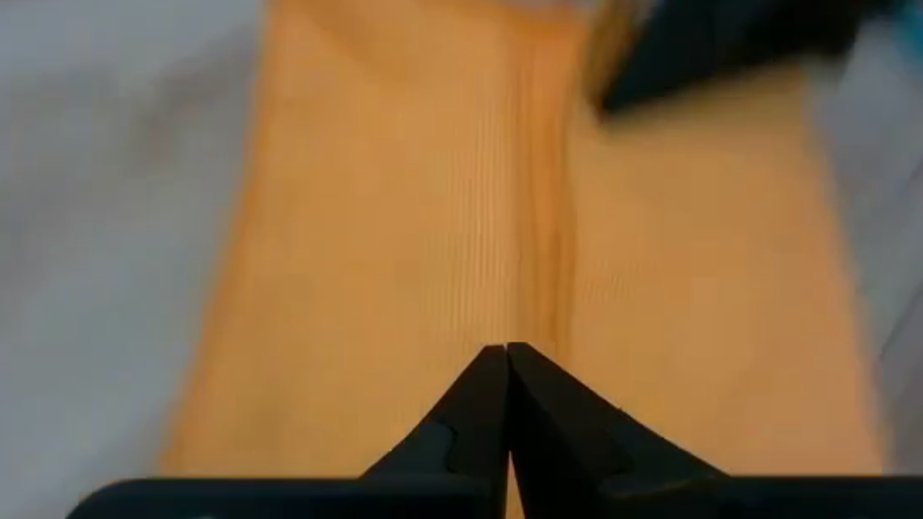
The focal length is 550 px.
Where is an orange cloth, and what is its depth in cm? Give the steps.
Position in the image: (467, 218)
Edge pixels: (239, 218), (835, 218)
Apparent size = 835 - 239 = 596 px
True size ≈ 19.7 cm
Distance = focal length · true size / apparent size = 550 · 19.7 / 596 = 18.2 cm
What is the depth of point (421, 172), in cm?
17.8
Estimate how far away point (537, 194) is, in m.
0.178
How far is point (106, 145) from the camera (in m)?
0.171
